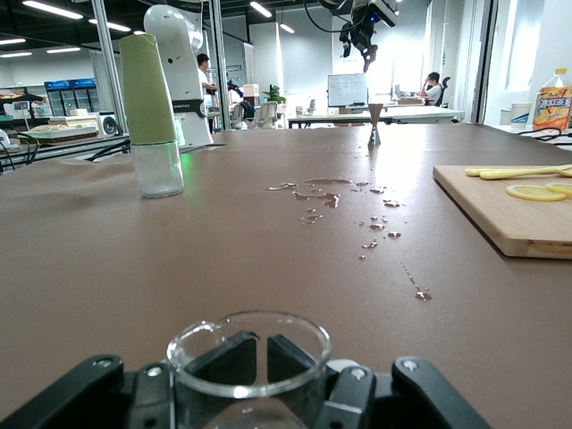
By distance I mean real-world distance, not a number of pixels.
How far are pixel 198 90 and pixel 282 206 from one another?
0.738 m

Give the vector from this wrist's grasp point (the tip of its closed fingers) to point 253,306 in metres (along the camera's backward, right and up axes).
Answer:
(-0.080, -0.014, -0.004)

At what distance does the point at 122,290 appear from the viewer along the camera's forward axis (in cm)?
27.4

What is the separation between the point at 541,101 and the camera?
1153mm

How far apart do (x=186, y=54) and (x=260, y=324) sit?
1027mm

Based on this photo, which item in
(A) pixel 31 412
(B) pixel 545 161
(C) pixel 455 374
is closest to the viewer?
(A) pixel 31 412

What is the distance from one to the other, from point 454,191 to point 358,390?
16.01 inches

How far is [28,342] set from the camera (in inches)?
8.49

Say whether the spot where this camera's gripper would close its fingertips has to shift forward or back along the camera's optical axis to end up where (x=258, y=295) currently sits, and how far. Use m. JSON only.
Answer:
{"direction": "forward", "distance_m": 0.093}

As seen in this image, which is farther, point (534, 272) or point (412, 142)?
point (412, 142)

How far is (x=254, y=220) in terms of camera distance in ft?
1.382

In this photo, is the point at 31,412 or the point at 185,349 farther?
the point at 185,349

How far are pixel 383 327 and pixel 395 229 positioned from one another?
17.4 centimetres

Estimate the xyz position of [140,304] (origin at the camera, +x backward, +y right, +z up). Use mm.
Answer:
(-252, -108, -65)

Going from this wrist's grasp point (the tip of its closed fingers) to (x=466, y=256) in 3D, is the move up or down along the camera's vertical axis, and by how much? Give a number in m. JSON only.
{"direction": "up", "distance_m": 0.025}

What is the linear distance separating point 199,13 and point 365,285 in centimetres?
102.1

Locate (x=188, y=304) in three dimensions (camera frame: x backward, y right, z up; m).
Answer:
(-0.249, -0.072, -0.064)

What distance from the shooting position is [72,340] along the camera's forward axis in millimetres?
216

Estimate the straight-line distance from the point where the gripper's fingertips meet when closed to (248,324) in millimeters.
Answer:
14

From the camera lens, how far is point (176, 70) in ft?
3.300

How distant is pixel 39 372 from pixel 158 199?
0.363 meters

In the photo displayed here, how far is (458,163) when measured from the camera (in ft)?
2.270

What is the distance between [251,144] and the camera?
3.792 ft

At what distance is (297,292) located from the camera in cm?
25.8

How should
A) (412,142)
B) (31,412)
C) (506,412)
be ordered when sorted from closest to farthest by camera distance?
(31,412) < (506,412) < (412,142)

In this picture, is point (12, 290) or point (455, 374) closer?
point (455, 374)

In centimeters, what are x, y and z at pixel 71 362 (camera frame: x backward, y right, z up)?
(-19.7, -12.5, -8.4)
